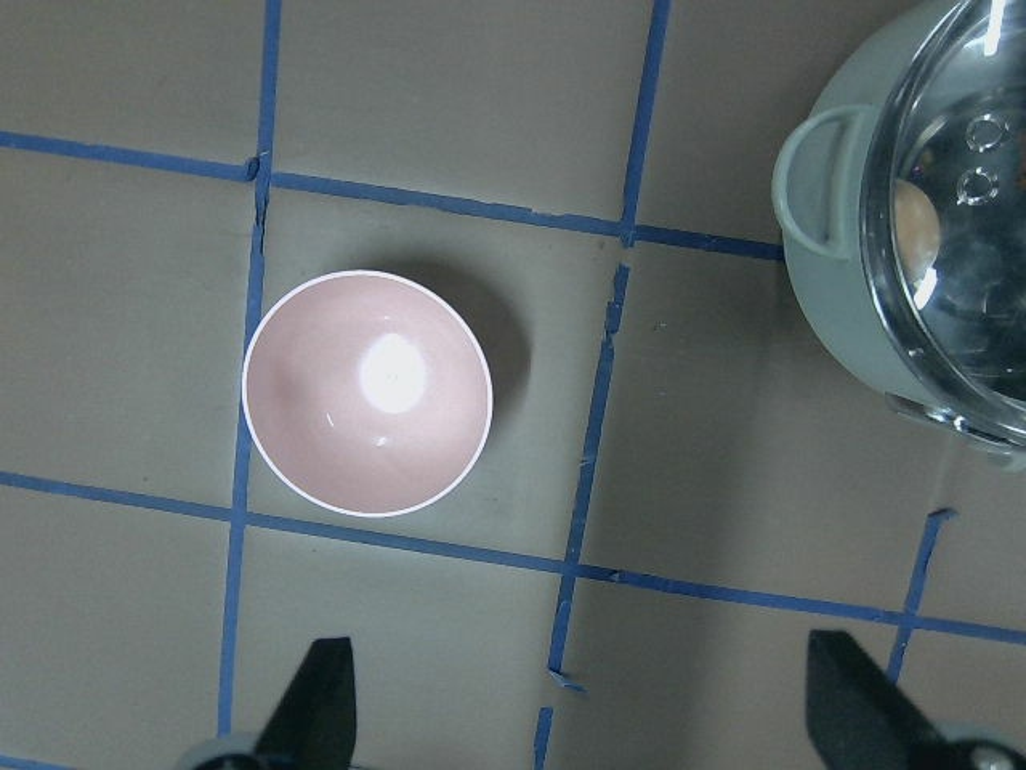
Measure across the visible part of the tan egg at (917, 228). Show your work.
Physical size ≈ 5.0 cm
Edge pixels: (917, 188), (917, 281)
Size in pixels = 281 - 188 = 93 px
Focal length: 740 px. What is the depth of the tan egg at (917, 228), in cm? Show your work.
Depth = focal length * physical size / size in pixels = 740 * 5.0 / 93 = 39.8 cm
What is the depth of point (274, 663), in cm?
55.2
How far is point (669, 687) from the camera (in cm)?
53.9
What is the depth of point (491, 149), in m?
0.47
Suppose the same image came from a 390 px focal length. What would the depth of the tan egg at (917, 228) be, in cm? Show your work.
Depth = focal length * physical size / size in pixels = 390 * 5.0 / 93 = 21.0 cm
